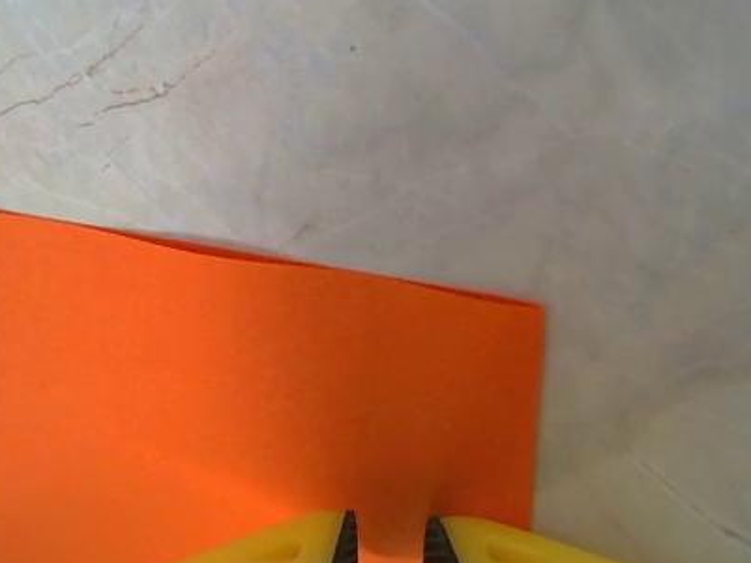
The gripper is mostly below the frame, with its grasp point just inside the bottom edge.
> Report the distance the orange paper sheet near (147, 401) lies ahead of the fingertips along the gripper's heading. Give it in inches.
Approximately 0.7 inches.
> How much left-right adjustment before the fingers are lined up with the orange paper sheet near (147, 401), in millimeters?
36 millimeters to the left.
